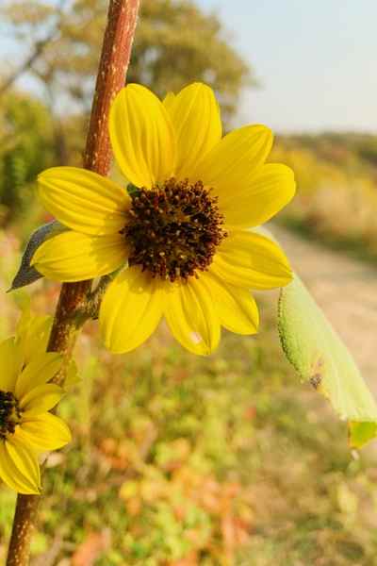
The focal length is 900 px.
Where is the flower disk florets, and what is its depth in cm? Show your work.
Pixel: (173, 229)
Edges: (142, 270), (204, 188)
Size in pixels = sqrt((204 - 142)^2 + (270 - 188)^2) = 103 px
Actual size: about 2.2 cm
Depth = focal length * actual size / size in pixels = 900 * 2.2 / 103 = 19.2 cm
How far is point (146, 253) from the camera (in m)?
0.191
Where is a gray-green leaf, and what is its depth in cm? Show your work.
Pixel: (29, 251)
Edges: (13, 290), (54, 220)
Size in pixels = sqrt((54 - 13)^2 + (290 - 220)^2) = 81 px
Actual size: about 1.6 cm
Depth = focal length * actual size / size in pixels = 900 * 1.6 / 81 = 17.8 cm
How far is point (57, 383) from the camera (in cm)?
19.3
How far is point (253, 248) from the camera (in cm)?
19.0
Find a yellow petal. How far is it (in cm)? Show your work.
Pixel: (141, 137)
Edges: (130, 84), (153, 185)
Size in pixels = sqrt((153 - 130)^2 + (185 - 84)^2) = 104 px
Actual size: about 2.1 cm
Depth = focal length * actual size / size in pixels = 900 * 2.1 / 104 = 18.2 cm
